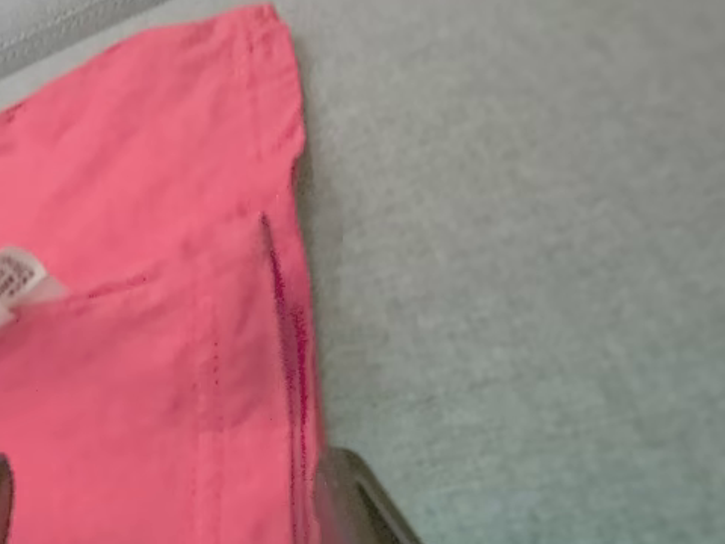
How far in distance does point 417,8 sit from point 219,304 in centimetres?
13.8

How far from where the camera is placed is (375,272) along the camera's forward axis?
0.17 m

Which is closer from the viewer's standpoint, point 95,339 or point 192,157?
point 95,339

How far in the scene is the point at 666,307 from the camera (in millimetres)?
152

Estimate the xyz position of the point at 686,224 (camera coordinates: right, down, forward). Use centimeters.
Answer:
(5.9, -0.8, 16.5)

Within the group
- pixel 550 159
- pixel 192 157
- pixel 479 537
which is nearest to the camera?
pixel 479 537

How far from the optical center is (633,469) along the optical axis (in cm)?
13.0

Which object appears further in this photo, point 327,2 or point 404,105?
point 327,2

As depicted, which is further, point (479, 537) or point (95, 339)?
point (95, 339)

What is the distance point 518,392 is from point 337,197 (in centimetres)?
7.1

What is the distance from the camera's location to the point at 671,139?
18.3cm

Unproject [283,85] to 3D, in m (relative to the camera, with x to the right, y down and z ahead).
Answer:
(-0.023, -0.052, 0.223)

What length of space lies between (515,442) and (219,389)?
52mm

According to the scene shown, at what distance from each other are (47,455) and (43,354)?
24mm

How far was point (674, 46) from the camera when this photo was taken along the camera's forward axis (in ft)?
0.68

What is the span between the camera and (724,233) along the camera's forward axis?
162 mm

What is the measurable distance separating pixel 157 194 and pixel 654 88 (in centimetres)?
11.7

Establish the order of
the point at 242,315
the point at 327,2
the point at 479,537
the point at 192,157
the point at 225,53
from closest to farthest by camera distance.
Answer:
the point at 479,537, the point at 242,315, the point at 192,157, the point at 225,53, the point at 327,2

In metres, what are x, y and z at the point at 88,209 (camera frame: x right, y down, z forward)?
(-0.075, -0.019, 0.205)

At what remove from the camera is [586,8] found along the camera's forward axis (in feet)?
0.75

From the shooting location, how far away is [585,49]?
21.4cm

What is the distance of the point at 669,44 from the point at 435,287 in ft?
0.29

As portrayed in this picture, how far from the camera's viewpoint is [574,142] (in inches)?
7.41
